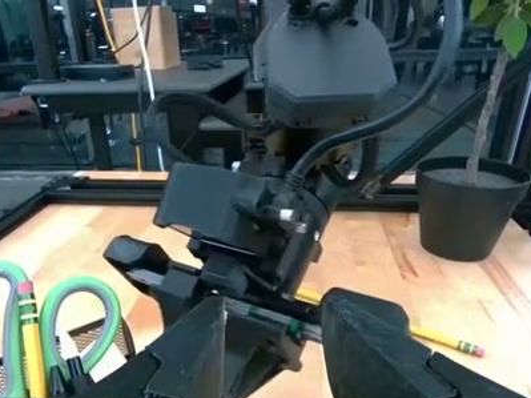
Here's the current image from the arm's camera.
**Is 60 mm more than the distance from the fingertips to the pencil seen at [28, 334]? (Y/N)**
N

